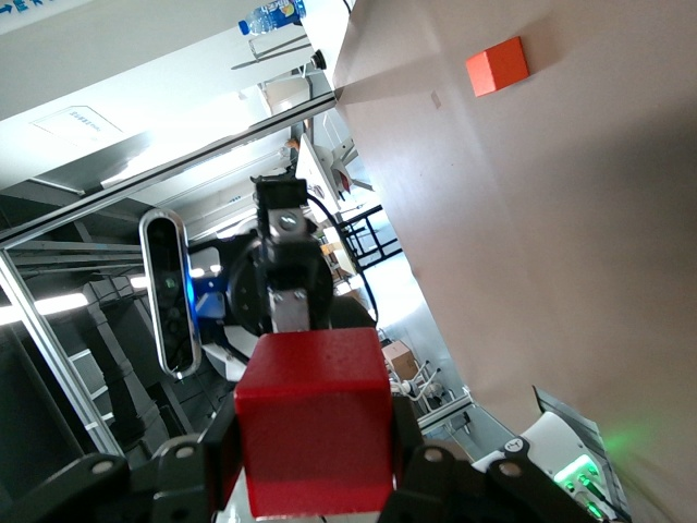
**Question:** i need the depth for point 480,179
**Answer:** Roughly 0.765 m

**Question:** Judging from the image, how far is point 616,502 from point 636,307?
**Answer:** Roughly 0.509 m

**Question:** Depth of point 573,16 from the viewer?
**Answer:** Roughly 0.429 m

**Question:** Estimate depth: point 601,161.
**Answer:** Roughly 0.479 m

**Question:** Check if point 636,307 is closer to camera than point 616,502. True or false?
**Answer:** True

